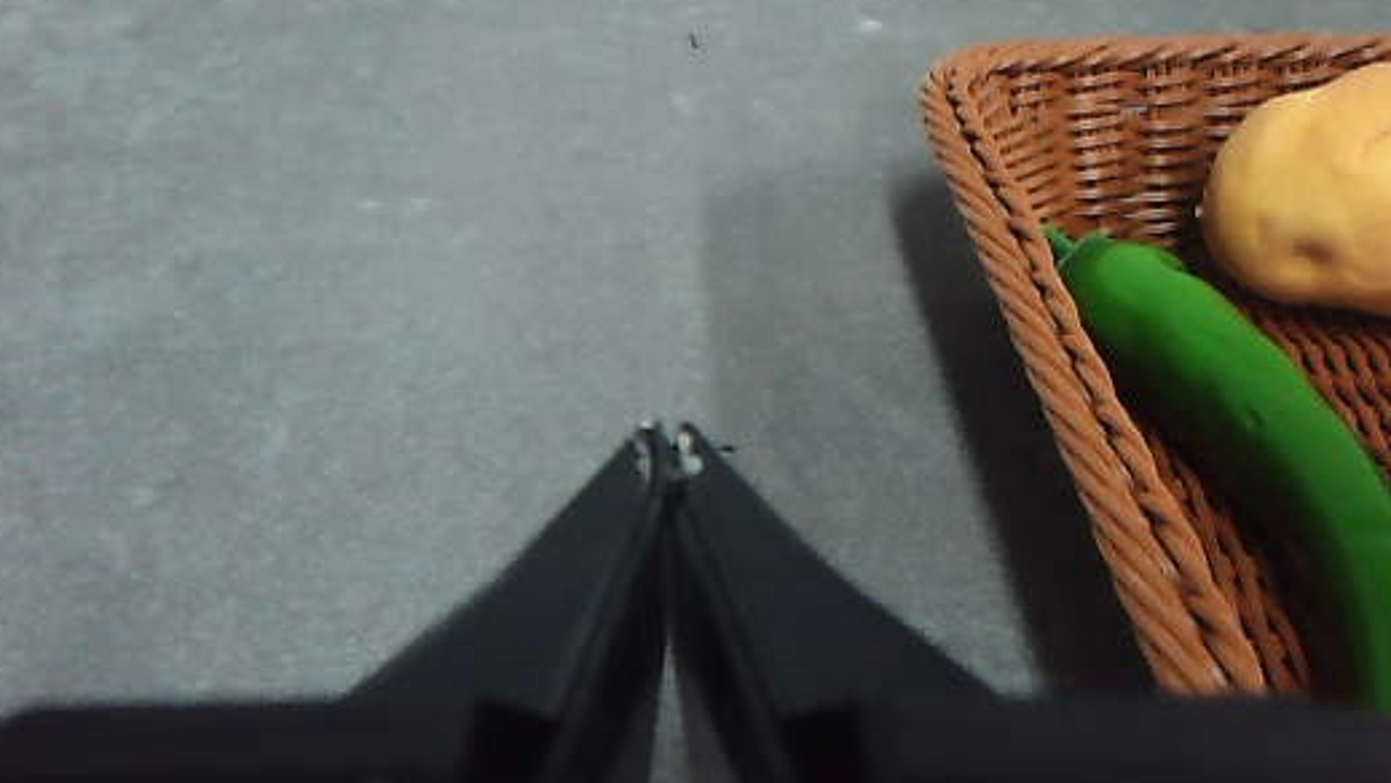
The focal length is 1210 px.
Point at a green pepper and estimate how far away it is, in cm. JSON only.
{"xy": [1261, 435], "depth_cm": 25.3}
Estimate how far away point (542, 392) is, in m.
0.328
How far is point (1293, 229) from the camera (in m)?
0.304
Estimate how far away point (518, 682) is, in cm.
8.0
